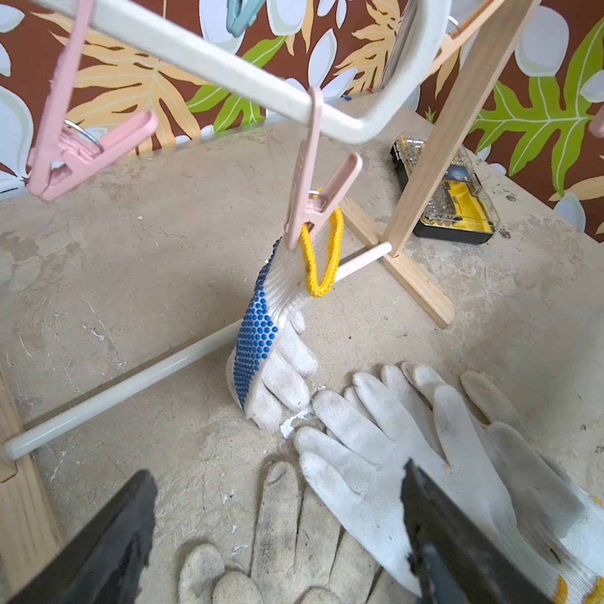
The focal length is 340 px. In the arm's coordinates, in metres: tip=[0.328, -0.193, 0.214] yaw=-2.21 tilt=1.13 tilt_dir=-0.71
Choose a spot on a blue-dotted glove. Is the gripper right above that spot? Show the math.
Blue-dotted glove: pixel (268, 339)
Where the gripper would land: (243, 542)
Gap right in the image ≈ 0.002 m
Gap up in the image ≈ 0.089 m
Image right, in the arm's axes = (cos(yaw), sin(yaw)) = (cos(-2.21), sin(-2.21)) = (-0.597, -0.803)
Image up, in the arm's axes = (-sin(yaw), cos(yaw)) = (0.803, -0.597)
Move = gap right * image right + gap up * image up = 0.002 * (-0.597, -0.803) + 0.089 * (0.803, -0.597) = (0.070, -0.055) m
Target = tip + move = (0.328, -0.193) + (0.070, -0.055) = (0.398, -0.248) m
Length of the move = sqrt(0.070^2 + (-0.055)^2) = 0.089 m
Lined up (within 0.02 m)? 0.089 >= 0.02, so no
